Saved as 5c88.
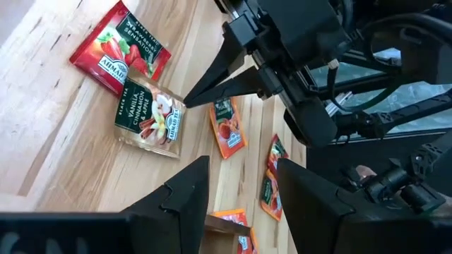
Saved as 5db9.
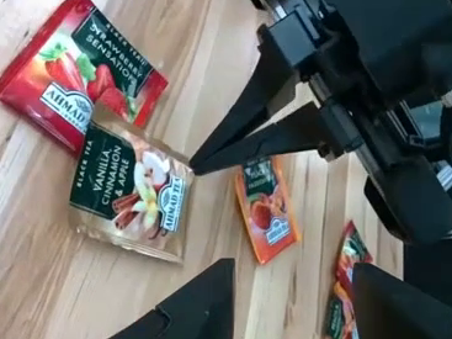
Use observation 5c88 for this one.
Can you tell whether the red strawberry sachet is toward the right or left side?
left
